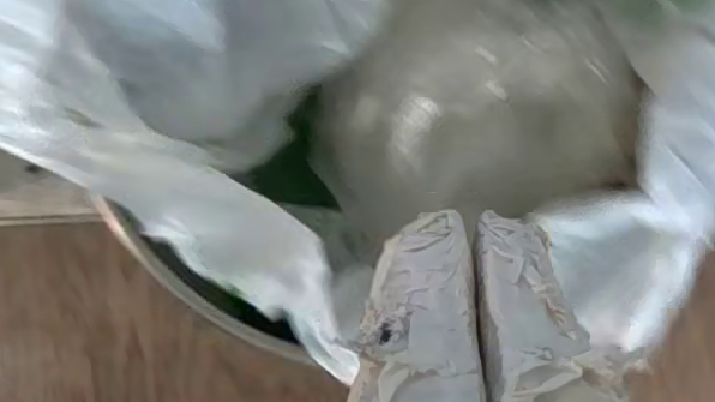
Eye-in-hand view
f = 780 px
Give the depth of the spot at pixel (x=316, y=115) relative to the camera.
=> 0.334m
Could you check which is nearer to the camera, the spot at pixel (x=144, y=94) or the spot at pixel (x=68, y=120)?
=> The spot at pixel (x=68, y=120)
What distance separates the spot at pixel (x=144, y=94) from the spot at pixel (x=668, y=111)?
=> 0.160m
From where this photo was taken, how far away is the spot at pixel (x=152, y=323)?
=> 0.573m
